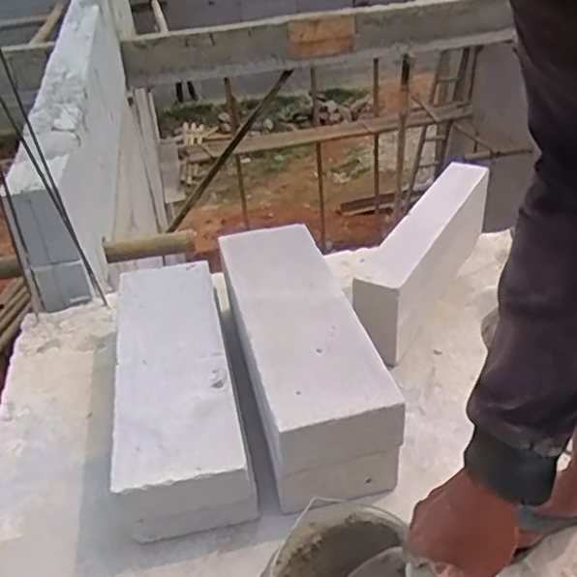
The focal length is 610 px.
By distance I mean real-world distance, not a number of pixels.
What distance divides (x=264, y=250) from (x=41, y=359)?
556 mm

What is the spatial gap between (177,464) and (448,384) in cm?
58.2

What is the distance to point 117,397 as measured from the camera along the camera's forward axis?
101.5 cm

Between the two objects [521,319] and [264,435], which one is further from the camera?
[264,435]

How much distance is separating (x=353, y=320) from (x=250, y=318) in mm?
183

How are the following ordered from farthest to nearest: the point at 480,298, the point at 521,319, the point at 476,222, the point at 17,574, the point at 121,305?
the point at 476,222 → the point at 480,298 → the point at 121,305 → the point at 17,574 → the point at 521,319

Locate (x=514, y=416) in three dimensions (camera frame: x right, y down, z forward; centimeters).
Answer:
(15.9, 9.0, 42.7)

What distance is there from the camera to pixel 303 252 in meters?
1.248

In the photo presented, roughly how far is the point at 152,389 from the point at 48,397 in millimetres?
344

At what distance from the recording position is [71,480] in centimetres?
106.0

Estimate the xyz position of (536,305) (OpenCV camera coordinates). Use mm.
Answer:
(166, 11, 407)

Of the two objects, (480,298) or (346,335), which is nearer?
(346,335)

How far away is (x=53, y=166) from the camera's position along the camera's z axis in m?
1.550

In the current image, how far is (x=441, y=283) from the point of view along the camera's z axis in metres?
1.407

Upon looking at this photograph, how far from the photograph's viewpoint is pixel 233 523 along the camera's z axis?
3.133 ft

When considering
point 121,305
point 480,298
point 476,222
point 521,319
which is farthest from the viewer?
point 476,222

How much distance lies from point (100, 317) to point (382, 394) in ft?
2.709

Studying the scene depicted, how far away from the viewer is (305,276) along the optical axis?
1.146m

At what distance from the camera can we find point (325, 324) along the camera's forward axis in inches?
41.53

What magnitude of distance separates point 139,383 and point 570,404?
2.494 feet

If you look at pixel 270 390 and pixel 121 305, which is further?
pixel 121 305

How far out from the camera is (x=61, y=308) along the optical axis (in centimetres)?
151.8

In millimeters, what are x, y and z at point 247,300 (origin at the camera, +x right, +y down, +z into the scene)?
(-75, 22, 1111)
